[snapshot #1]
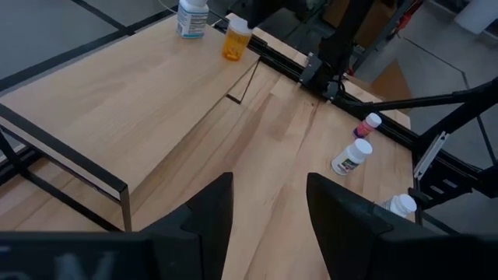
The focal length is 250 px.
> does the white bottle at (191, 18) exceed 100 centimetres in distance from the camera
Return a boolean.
false
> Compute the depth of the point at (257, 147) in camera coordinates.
In this image, the depth of the point at (257, 147) is roughly 58.5 centimetres.
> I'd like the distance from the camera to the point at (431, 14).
The z-distance from the camera to the point at (431, 14) is 521.5 centimetres.
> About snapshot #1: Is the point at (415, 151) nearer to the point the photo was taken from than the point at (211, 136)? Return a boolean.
false
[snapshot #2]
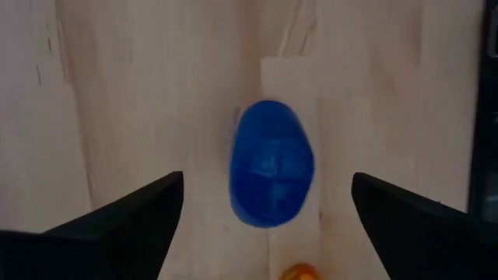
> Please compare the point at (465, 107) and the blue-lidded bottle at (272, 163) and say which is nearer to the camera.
Weighing the point at (465, 107) against the blue-lidded bottle at (272, 163) for camera distance, the nearer is the blue-lidded bottle at (272, 163).
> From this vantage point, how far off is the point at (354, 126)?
The distance between the lens and the point at (354, 126) is 21.7 centimetres.
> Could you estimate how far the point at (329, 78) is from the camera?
From where the picture was taken, the point at (329, 78) is about 20.7 centimetres away.
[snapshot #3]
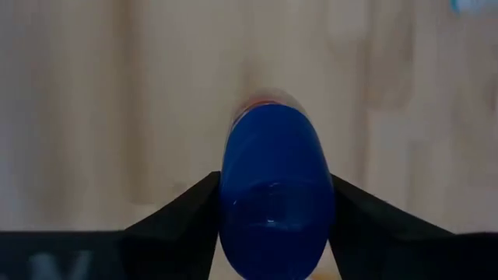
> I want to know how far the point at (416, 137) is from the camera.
The distance from the camera to the point at (416, 137) is 28.4 centimetres.
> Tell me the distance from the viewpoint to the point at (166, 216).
Relative to the camera, the point at (166, 216) sits at a depth of 6.6 centimetres.
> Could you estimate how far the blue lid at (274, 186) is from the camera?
The estimated depth of the blue lid at (274, 186) from the camera is 7.7 centimetres.
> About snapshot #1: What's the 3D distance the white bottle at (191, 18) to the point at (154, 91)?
Measured in 3D, the distance from the white bottle at (191, 18) to the point at (154, 91) is 17.4 centimetres.
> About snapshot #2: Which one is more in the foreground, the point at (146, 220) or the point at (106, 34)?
Out of the point at (146, 220) and the point at (106, 34), closest to the camera is the point at (146, 220).
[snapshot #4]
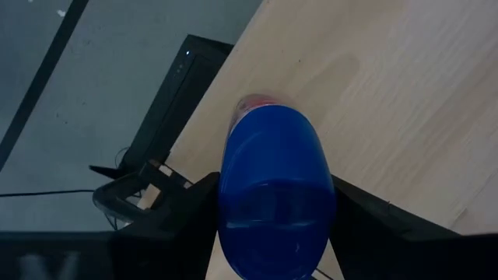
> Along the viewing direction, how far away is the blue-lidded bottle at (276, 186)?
From the look of it, the blue-lidded bottle at (276, 186) is 7.7 centimetres from the camera.
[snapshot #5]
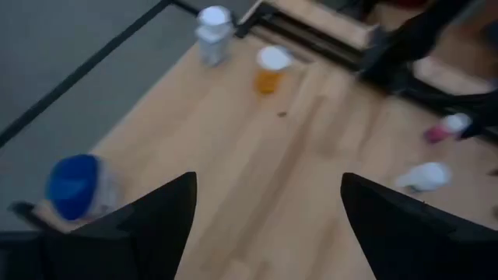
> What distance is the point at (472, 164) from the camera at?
The distance from the camera to the point at (472, 164) is 59.1 centimetres.
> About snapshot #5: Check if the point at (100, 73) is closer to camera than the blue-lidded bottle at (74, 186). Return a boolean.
false
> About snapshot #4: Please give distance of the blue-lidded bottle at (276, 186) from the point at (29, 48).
As the crow flies, the blue-lidded bottle at (276, 186) to the point at (29, 48) is 154.2 centimetres.
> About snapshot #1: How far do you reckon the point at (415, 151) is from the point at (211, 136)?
The distance separating the point at (415, 151) and the point at (211, 136) is roughly 64.3 centimetres.
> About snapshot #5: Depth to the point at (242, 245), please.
The distance between the lens and the point at (242, 245) is 45.8 centimetres.
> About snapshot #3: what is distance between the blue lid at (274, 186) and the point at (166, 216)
The distance from the blue lid at (274, 186) to the point at (166, 216) is 3.2 centimetres.
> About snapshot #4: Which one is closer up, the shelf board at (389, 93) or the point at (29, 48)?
Looking at the shelf board at (389, 93) and the point at (29, 48), the camera sits closer to the shelf board at (389, 93).
